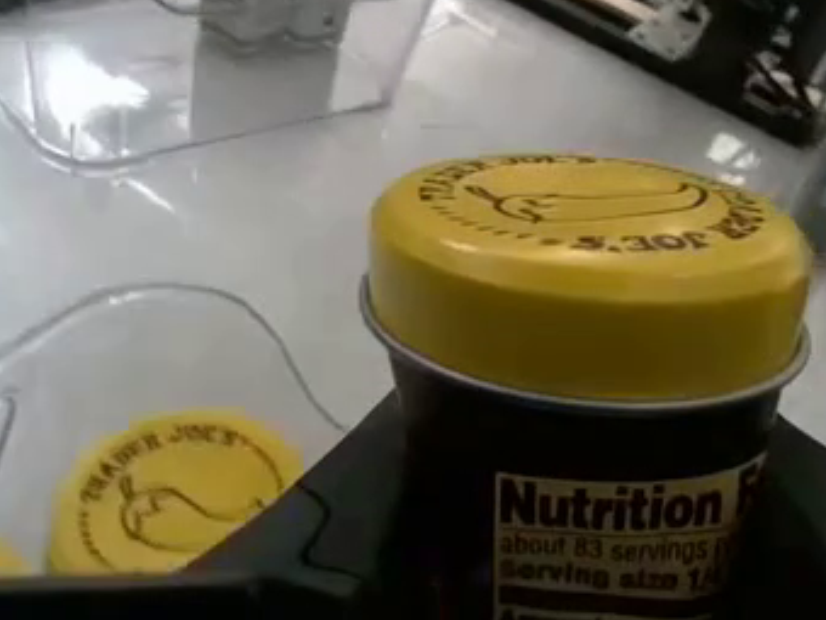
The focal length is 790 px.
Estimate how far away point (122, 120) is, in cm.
42.6
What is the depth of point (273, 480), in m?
0.16
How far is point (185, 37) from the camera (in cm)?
51.2
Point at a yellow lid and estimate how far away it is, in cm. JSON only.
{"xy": [589, 280], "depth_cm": 6.4}
